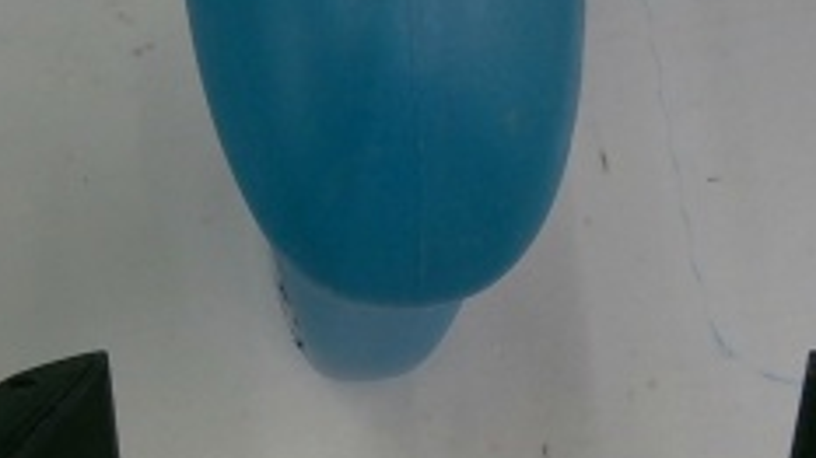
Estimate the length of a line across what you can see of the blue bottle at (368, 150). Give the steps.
Physical size ≈ 4.6 cm
Opposite edges: (225, 150), (565, 150)
Size in the image = 565 - 225 = 340 px
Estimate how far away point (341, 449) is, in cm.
24.4
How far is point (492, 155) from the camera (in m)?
0.097
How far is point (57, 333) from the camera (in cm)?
24.4
